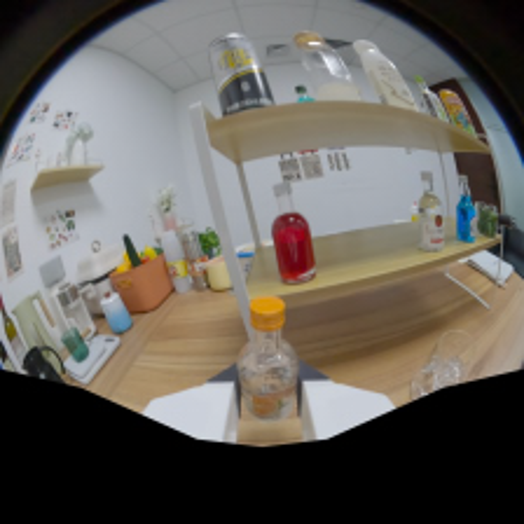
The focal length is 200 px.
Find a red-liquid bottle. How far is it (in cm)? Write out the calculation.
Position in the image: (293, 249)
Opposite edges: (282, 183), (299, 280)
Apparent size = √((299 − 282)² + (280 − 183)²) = 98 px
Physical size ≈ 9.5 cm
Distance = focal length × physical size ÷ apparent size = 200 × 9.5 ÷ 98 = 19.4 cm
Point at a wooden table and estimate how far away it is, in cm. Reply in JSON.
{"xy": [188, 340], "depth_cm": 40.8}
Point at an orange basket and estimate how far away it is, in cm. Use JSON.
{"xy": [143, 284], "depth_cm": 54.9}
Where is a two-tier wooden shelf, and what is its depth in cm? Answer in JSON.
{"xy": [352, 267], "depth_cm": 20.7}
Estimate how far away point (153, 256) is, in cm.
61.2
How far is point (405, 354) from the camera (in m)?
0.231
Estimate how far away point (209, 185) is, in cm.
15.7
